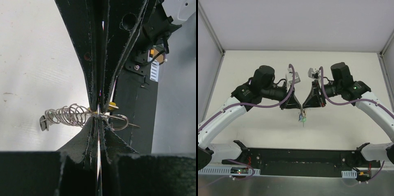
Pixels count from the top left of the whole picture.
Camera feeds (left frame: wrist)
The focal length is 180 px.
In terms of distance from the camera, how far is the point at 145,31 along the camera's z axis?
0.454m

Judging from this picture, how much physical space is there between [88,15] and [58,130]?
32.4 centimetres

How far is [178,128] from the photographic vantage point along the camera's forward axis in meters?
0.511

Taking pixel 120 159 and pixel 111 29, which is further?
pixel 111 29

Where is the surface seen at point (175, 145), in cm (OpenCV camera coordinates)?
(21.6, 13.5, 49.2)

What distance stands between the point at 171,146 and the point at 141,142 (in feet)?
0.320

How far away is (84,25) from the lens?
0.333 feet

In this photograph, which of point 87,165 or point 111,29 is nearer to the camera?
point 87,165

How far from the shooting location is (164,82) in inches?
20.86

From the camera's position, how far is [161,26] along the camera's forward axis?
1.361 ft

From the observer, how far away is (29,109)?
378 millimetres

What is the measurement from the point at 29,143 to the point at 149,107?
317 millimetres

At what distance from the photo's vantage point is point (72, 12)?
0.097 m

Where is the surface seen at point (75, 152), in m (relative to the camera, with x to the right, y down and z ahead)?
(-0.009, 0.023, 0.075)

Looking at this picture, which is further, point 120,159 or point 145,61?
point 145,61

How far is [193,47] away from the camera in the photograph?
615mm

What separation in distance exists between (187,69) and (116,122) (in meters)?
0.322

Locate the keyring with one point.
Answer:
[120,122]
